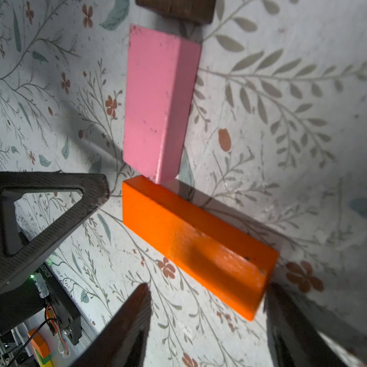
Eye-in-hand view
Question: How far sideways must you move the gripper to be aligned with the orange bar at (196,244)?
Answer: 0.7 cm left.

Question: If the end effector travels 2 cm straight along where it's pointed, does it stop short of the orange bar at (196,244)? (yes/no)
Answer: No.

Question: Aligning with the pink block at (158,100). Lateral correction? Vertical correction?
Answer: 2.3 cm left / 7.4 cm up.

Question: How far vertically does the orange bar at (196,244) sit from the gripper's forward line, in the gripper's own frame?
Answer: 2.0 cm up.

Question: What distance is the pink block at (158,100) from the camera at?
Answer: 9.0 cm.

